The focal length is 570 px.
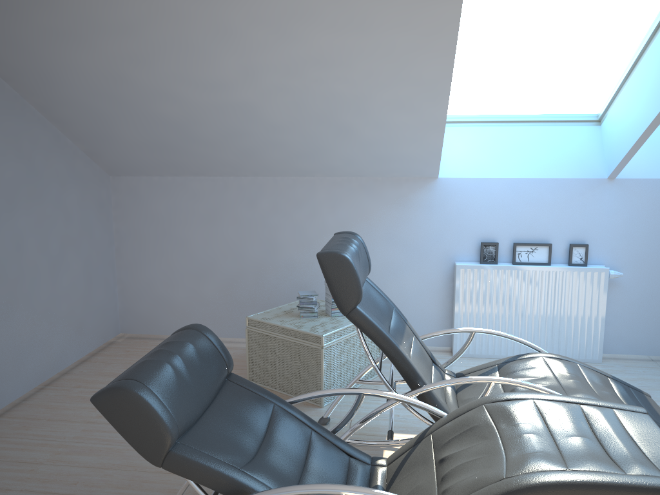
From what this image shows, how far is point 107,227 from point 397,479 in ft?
12.2

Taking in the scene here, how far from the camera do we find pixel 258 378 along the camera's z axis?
14.0ft

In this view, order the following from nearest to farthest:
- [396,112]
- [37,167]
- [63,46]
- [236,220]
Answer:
[63,46], [396,112], [37,167], [236,220]

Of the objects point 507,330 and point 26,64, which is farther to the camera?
point 507,330

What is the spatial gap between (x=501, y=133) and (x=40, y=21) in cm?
347

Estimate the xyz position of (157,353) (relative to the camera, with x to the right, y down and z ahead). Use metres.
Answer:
(-0.67, 0.41, 2.22)

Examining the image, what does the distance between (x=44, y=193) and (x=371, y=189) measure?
253cm

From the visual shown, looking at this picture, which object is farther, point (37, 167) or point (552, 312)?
point (552, 312)

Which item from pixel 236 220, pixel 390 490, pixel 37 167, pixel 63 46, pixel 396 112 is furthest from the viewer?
pixel 236 220

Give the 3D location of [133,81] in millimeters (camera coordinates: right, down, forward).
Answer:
(-1259, -1065, 3666)

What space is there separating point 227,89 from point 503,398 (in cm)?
252

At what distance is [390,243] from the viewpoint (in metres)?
4.88

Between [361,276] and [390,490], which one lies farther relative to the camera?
[361,276]

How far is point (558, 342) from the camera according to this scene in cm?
470

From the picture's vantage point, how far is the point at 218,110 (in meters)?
3.94

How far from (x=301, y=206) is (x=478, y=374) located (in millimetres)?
2230

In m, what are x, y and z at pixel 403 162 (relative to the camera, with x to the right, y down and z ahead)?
(0.58, -0.67, 4.52)

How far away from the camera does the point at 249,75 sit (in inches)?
139

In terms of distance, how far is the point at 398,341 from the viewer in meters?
3.07

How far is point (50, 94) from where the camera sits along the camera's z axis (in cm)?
388

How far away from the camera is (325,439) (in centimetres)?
249

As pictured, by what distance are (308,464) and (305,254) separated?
2789 mm

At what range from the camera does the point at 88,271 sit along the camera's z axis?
4.80 metres
